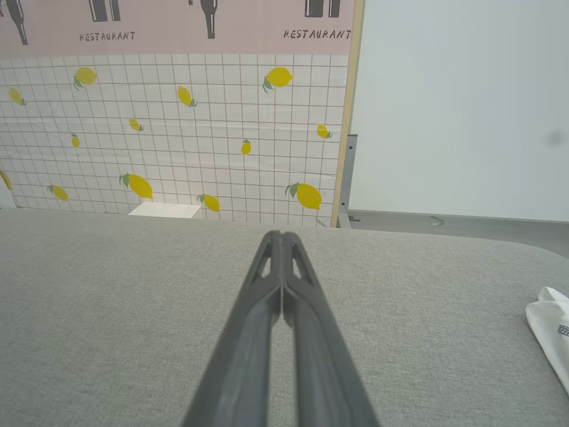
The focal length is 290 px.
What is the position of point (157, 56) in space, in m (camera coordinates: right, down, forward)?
(-0.363, -0.451, 0.812)

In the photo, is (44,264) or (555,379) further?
(44,264)

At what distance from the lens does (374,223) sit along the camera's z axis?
1.179 m

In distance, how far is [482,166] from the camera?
1.036 m

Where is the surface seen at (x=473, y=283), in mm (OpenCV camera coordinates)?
(220, 82, 347)

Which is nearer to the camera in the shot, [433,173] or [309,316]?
[309,316]

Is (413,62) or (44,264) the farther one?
(413,62)

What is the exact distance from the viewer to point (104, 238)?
0.407 metres

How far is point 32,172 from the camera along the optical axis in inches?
40.32

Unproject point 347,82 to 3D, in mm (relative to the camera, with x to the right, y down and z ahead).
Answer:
(170, -356, 801)

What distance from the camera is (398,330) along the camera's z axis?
0.902ft

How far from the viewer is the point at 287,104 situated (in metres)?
0.838

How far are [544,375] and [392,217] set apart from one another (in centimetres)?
95.8

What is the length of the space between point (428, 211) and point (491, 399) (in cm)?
99.7

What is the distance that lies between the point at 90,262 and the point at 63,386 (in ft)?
0.569

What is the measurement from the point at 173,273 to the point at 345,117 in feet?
2.231

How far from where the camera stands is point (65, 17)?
2.565 feet

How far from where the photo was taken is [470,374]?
23.9 centimetres

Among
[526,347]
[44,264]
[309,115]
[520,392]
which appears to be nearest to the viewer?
[520,392]

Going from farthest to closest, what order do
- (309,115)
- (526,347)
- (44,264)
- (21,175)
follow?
(21,175) → (309,115) → (44,264) → (526,347)

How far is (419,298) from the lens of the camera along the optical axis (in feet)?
1.037

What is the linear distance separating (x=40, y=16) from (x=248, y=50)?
632 millimetres

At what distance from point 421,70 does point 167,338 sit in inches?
40.23
